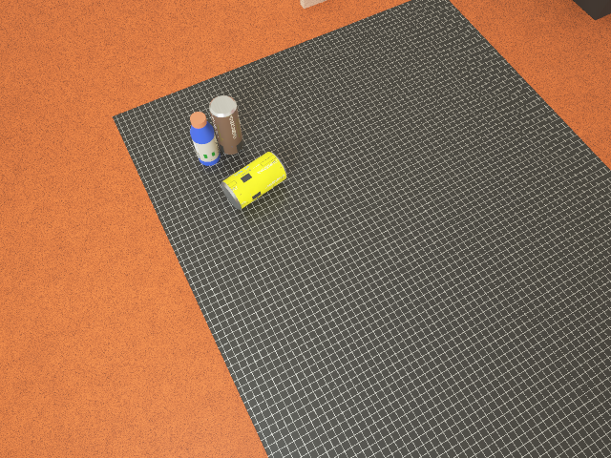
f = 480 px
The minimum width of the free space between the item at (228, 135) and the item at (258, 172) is 60 mm.
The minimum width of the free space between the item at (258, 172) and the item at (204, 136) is 70 mm.
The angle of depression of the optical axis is 65°.
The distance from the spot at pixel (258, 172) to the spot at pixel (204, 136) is 125 mm.
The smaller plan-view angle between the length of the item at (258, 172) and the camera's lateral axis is 39°.
